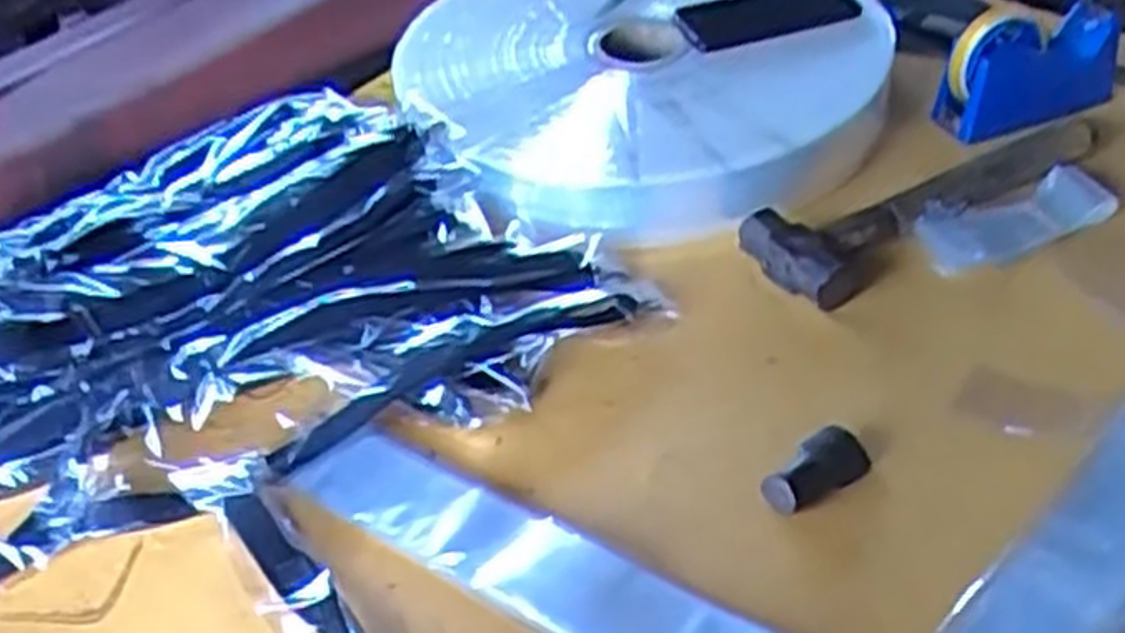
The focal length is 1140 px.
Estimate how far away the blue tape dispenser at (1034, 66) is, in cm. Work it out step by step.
Endpoints: (939, 82), (1116, 63)
Physical span ≈ 15.9 cm
Span in pixels = √((1116 − 939)² + (82 − 63)²) = 178 px
Distance from the camera = focal length × physical span / span in pixels = 1140 × 15.9 / 178 = 101.8 cm
